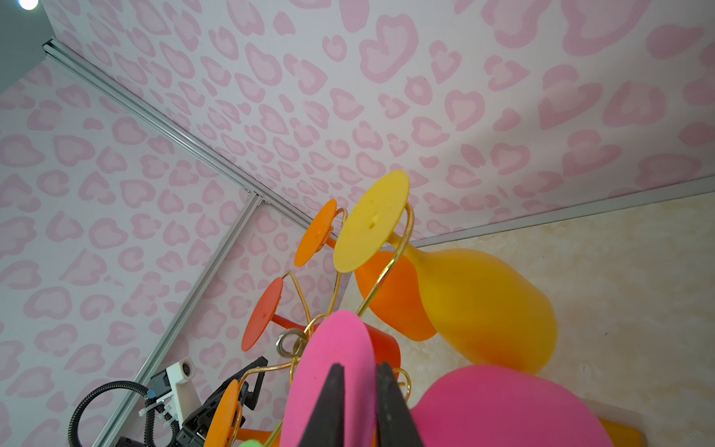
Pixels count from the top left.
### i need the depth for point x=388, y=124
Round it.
Roughly 47 centimetres from the viewpoint.

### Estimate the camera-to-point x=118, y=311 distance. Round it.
63 centimetres, roughly.

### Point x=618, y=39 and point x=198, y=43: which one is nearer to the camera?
Point x=618, y=39 is in front.

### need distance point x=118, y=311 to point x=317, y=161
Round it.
Around 59 centimetres.

